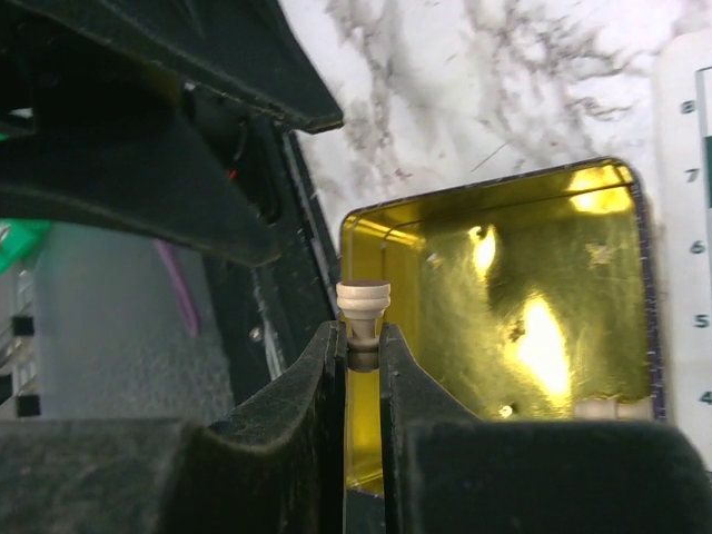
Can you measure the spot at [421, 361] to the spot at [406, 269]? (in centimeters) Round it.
Approximately 6 centimeters.
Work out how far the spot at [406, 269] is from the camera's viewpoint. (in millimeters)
Approximately 329 millimeters.
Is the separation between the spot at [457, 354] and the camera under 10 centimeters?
No.
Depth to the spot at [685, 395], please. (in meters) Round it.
It's roughly 0.22 meters from the lens.
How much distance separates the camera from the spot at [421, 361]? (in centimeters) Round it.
The depth is 31 centimeters.
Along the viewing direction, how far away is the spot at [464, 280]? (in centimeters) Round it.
Around 30 centimeters.
